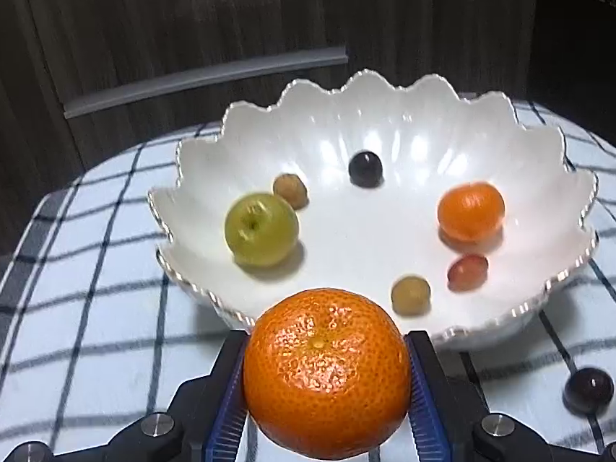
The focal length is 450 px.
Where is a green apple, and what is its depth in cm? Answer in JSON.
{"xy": [261, 228], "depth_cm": 27.1}
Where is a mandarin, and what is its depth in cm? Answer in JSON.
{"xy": [325, 355], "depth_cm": 9.8}
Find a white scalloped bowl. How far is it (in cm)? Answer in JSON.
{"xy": [433, 140], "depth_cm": 36.7}
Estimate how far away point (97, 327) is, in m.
0.270
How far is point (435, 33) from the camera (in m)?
0.825
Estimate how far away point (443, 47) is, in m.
0.845
